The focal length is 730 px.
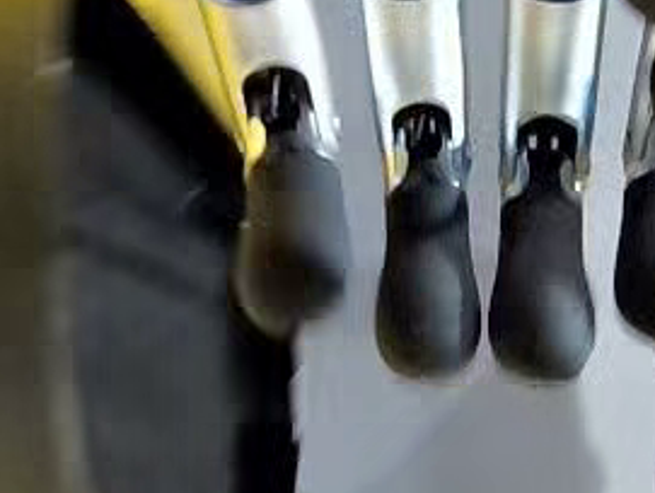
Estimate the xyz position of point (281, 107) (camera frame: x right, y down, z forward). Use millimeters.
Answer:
(-7, -24, 134)

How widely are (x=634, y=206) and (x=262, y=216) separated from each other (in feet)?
0.239

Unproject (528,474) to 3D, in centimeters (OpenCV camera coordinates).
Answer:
(20.9, 24.3, 72.9)

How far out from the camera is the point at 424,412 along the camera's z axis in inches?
28.98

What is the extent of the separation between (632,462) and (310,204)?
72.4cm

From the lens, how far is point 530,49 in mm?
123

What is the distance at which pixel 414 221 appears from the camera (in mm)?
139

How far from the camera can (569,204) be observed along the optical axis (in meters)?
0.136

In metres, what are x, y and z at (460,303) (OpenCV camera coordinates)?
(0.025, 0.010, 0.135)

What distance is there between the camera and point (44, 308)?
0.572 ft

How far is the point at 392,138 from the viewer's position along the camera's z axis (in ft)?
0.475

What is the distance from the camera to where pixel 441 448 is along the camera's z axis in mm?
734

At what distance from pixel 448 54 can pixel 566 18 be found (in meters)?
0.027

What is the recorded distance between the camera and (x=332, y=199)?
0.136 m

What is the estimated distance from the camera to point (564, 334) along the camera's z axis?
0.131m
